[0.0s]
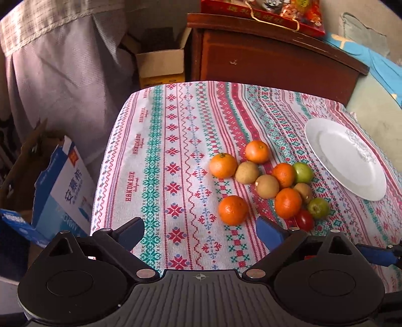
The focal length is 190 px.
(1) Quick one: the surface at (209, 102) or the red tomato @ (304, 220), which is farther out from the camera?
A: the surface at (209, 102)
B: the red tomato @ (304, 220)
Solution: A
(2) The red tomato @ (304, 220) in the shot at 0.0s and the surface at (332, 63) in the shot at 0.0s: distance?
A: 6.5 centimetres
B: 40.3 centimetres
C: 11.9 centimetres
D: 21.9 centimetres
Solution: B
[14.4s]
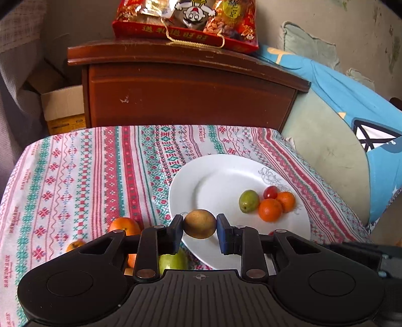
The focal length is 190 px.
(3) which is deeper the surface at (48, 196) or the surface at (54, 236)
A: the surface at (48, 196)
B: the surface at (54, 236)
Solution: A
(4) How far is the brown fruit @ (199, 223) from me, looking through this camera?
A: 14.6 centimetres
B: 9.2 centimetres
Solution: A
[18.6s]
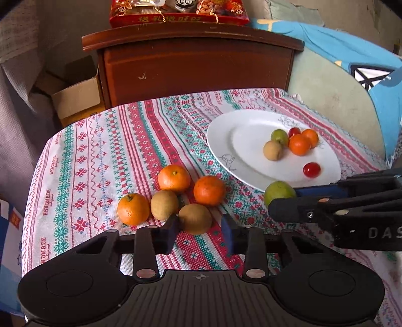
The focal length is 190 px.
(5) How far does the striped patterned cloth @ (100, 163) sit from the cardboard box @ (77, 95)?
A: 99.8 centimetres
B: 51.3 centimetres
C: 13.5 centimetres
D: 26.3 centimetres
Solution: D
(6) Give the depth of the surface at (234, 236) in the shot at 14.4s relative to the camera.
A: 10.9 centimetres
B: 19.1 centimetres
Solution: A
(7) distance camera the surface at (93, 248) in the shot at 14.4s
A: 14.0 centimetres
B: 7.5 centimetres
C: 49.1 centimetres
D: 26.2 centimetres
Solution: B
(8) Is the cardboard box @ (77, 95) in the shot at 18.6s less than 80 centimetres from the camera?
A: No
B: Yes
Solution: B
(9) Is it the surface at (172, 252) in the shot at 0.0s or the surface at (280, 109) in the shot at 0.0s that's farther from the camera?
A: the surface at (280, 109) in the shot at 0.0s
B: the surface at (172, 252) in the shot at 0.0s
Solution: A
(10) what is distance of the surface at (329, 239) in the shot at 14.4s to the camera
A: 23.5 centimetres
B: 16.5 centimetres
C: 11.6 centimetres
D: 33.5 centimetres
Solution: A
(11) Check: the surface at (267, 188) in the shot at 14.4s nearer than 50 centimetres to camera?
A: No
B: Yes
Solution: B
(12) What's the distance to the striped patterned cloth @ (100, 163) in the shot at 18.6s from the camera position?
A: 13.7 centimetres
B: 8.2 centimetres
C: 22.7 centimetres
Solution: C
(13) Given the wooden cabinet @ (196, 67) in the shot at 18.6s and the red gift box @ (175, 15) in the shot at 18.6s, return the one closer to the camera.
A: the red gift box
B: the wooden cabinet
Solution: B
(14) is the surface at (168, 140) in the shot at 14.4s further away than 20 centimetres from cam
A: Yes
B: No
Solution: A
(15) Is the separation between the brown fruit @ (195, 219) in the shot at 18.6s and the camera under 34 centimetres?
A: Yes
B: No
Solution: A
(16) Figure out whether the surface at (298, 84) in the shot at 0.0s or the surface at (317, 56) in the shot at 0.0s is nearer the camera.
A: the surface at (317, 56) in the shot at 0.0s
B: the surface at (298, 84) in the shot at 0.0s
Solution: A
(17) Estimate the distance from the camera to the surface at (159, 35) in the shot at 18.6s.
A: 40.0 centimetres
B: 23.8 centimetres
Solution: B
